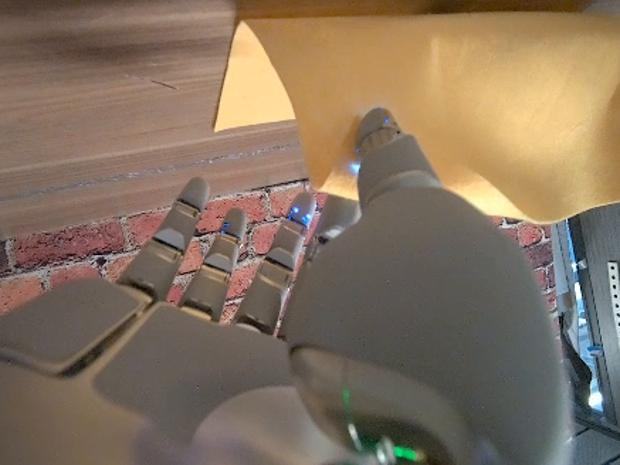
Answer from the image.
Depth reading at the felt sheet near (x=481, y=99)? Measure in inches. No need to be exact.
7 inches
